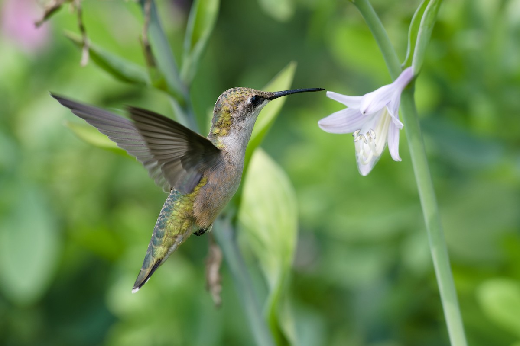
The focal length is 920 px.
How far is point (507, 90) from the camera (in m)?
0.42
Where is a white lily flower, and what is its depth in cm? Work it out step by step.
Location: (371, 121)
Opposite edges: (357, 165), (408, 67)
Apparent size = sqrt((408 - 357)^2 + (165 - 67)^2) = 110 px
Real size: about 3.4 cm
Depth = focal length * real size / apparent size = 920 * 3.4 / 110 = 28.4 cm
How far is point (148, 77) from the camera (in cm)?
31.2
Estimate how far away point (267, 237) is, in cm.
34.5
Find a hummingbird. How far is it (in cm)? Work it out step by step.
Location: (184, 162)
Opposite edges: (132, 291), (240, 88)
Apparent size = sqrt((240 - 132)^2 + (291 - 88)^2) = 230 px
Real size: about 7.6 cm
Depth = focal length * real size / apparent size = 920 * 7.6 / 230 = 30.4 cm
